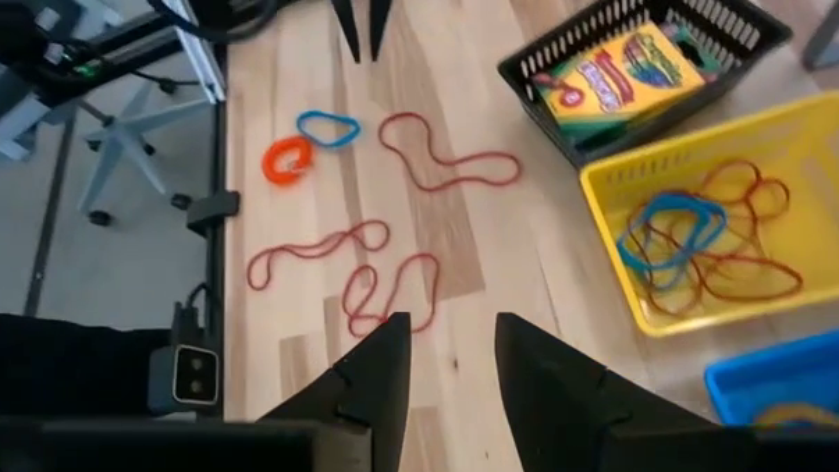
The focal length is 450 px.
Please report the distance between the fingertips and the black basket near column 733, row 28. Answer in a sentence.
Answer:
The black basket near column 733, row 28 sits 34 centimeters from the gripper's fingertips.
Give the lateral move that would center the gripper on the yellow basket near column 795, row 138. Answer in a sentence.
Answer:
To line the gripper up with the yellow basket near column 795, row 138, it needs to move 23 centimeters right.
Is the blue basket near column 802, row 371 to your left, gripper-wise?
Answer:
No
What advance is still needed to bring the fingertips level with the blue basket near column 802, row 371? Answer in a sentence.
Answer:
Counting only the direction the gripper points, the blue basket near column 802, row 371 is ahead of the jaw tips by 12 centimeters.
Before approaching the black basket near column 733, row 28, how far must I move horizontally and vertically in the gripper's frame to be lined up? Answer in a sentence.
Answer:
It's 21 centimeters right and 9 centimeters up in the gripper's frame.
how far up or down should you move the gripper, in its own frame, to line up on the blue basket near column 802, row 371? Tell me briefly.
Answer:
The gripper should go 10 centimeters down.
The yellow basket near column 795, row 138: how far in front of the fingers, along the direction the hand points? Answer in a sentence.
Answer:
Looking down the gripper's axis, the fingertips are behind the yellow basket near column 795, row 138 by 20 centimeters.
